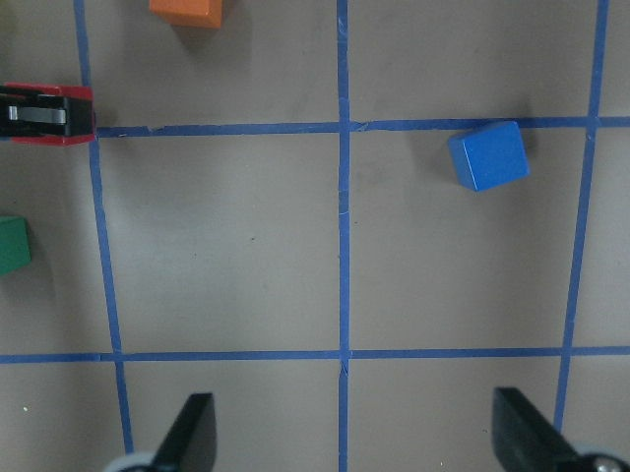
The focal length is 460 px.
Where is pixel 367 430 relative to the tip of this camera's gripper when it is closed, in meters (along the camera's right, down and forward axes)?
(0.045, 0.161, 0.355)

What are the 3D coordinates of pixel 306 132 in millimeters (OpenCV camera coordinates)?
(-10, -101, 444)

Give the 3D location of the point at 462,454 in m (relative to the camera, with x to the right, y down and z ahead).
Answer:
(0.165, 0.250, 0.521)

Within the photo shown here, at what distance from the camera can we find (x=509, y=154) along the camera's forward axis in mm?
397

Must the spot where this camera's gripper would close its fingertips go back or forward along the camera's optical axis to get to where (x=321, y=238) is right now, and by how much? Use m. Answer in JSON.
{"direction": "forward", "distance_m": 0.307}

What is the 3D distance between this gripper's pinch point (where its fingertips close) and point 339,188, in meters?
0.31

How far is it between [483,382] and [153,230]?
388mm

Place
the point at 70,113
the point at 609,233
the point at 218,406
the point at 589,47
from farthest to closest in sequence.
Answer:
the point at 218,406 > the point at 609,233 > the point at 589,47 > the point at 70,113

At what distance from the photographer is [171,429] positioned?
12.3cm

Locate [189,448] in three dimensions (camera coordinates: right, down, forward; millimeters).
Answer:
(-33, 55, 117)

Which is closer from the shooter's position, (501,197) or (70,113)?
(70,113)

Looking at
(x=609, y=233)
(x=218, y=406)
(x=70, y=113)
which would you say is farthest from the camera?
(x=218, y=406)

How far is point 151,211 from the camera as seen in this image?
46.3 cm

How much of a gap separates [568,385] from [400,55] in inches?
15.53

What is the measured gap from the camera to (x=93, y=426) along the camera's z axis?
51.8 cm

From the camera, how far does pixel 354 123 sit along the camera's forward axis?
1.449 ft

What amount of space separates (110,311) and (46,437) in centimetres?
18.0

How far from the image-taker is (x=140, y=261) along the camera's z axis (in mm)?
475

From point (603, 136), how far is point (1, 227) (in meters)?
0.58

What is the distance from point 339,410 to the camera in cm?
51.0

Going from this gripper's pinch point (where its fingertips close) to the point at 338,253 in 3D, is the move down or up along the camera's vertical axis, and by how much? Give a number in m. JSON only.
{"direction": "up", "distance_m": 0.040}

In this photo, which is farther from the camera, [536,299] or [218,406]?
[218,406]

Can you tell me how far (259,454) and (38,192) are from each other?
37.0 cm

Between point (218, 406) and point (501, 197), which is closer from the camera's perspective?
point (501, 197)

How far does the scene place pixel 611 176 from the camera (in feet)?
1.48

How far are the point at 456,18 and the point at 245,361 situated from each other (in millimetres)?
402

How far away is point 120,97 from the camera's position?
0.44 metres
